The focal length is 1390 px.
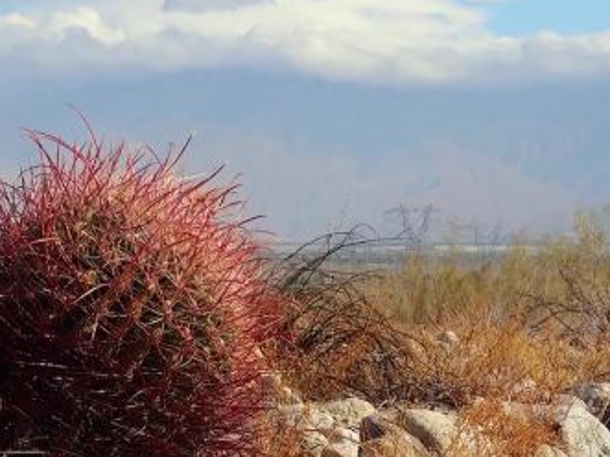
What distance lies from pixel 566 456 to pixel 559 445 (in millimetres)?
103

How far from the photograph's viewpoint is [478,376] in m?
11.2

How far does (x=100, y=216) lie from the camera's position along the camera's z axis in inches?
210

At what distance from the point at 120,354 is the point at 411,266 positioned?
17978mm

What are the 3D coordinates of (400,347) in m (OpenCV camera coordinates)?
(0.78, 0.96, 11.28)

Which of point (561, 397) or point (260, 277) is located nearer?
point (260, 277)

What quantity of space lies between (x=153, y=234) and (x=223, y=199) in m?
0.45

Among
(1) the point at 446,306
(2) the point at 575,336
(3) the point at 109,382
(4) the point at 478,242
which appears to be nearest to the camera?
(3) the point at 109,382

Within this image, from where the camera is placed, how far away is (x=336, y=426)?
9.25m

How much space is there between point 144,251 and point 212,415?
69 centimetres

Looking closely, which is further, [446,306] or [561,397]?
[446,306]

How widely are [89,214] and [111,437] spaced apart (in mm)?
849

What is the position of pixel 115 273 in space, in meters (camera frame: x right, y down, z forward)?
(-0.70, 0.17, 5.16)

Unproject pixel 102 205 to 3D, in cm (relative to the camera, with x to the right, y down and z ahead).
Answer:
(-78, -9, 535)

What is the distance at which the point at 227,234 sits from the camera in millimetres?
5493

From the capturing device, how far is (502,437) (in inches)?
329

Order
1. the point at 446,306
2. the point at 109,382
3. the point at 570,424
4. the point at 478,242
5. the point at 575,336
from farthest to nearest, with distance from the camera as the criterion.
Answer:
the point at 478,242 → the point at 446,306 → the point at 575,336 → the point at 570,424 → the point at 109,382

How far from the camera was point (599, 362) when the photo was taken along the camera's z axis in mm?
13459

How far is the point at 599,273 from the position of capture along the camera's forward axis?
1904 cm

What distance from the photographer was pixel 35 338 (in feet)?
17.0

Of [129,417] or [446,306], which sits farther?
[446,306]

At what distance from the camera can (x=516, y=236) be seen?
25.8 meters

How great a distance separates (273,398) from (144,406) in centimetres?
189
